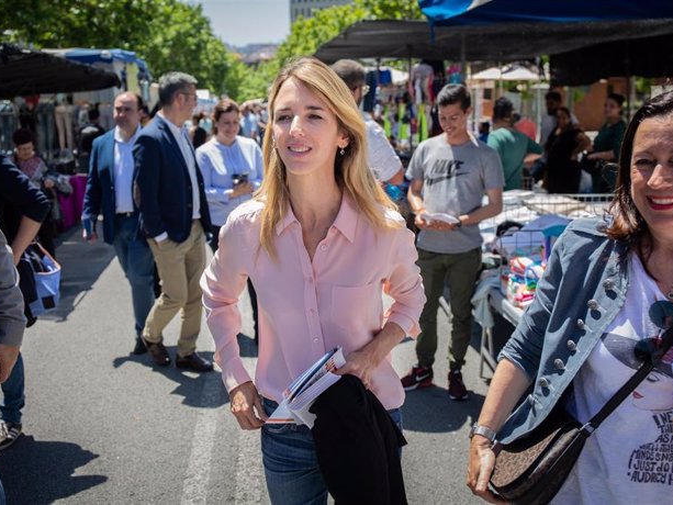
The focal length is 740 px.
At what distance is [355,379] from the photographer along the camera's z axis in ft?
6.74

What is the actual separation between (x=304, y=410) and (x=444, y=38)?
28.0ft

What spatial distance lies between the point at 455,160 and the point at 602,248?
2.98 meters

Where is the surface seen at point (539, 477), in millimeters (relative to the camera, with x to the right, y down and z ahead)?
(525, 581, 1924)

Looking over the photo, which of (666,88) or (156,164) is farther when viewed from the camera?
(156,164)

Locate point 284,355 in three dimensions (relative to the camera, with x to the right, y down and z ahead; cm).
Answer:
(-16, 31, 226)

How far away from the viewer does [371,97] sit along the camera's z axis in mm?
8058

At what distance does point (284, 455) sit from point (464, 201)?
9.94 feet

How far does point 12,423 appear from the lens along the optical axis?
14.7 ft

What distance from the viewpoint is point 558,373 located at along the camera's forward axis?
201 cm

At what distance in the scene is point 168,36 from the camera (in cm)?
5621

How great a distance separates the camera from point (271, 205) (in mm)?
2334

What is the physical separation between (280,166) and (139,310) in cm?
408

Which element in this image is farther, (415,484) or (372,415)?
(415,484)

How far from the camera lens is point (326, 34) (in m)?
51.5

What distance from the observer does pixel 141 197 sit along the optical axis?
544 centimetres

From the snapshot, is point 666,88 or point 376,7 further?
point 376,7

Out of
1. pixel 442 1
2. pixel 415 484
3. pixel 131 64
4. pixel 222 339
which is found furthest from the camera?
pixel 131 64

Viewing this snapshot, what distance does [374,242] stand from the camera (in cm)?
231

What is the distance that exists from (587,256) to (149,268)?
15.0 feet

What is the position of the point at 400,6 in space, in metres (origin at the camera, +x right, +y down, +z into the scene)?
(2.29, -8.87, 26.72)

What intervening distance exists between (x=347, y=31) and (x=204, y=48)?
215 ft

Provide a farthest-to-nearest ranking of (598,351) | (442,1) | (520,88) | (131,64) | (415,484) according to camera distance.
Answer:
(520,88)
(131,64)
(442,1)
(415,484)
(598,351)
